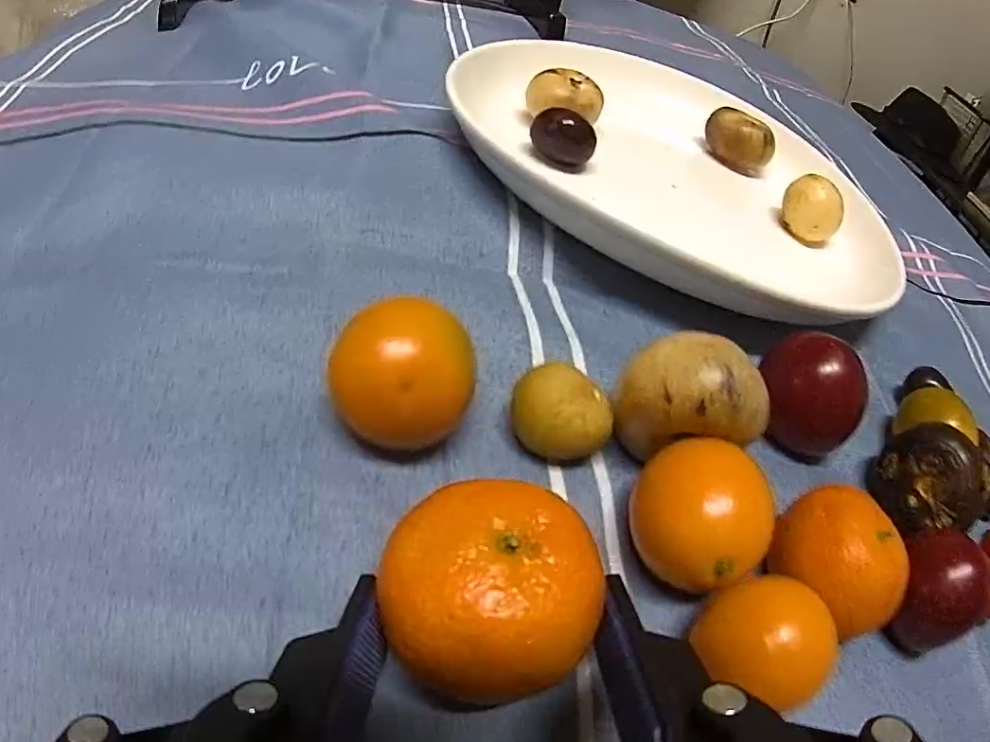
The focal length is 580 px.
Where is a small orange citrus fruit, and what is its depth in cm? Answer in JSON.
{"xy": [489, 575], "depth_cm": 9.7}
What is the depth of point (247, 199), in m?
0.199
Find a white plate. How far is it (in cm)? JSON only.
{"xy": [653, 200], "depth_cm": 25.6}
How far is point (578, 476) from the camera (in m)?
0.160
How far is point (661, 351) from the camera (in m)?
0.144
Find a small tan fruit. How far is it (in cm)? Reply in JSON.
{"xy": [563, 417], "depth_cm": 14.8}
